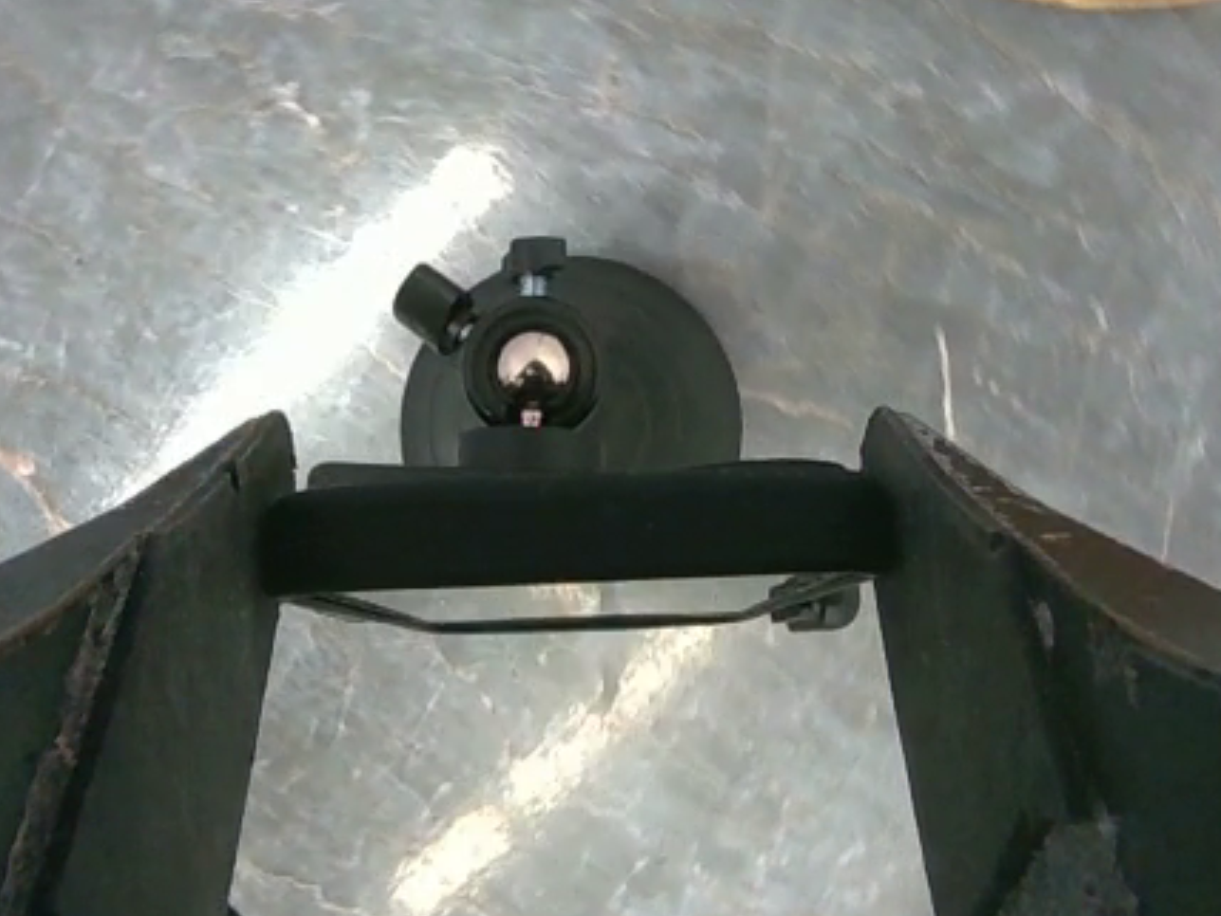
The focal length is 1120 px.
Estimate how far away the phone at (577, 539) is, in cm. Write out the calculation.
Real size ≈ 1.2 cm
Edge pixels: (575, 477), (579, 582)
Size in the image = sqrt((579 - 575)^2 + (582 - 477)^2) = 105 px
Distance from the camera = focal length * real size / size in the image = 1120 * 1.2 / 105 = 12.8 cm
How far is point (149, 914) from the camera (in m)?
0.094
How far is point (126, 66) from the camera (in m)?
0.389
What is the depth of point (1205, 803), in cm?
6.4
